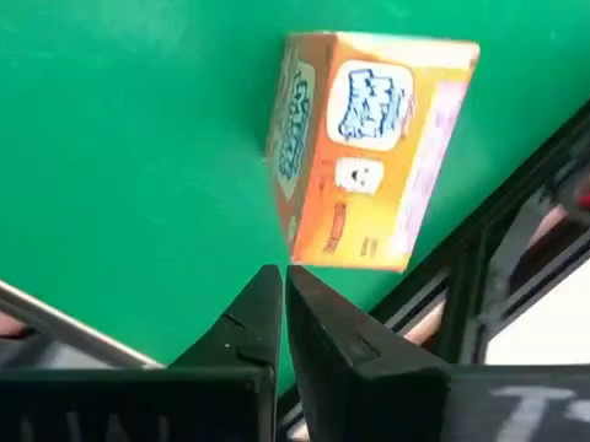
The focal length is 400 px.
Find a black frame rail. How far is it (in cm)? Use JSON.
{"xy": [525, 233], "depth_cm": 24.4}
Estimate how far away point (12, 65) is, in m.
0.22
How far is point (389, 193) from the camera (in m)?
0.12
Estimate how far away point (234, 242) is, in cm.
26.6
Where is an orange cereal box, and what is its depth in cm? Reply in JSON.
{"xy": [371, 147], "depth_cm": 11.4}
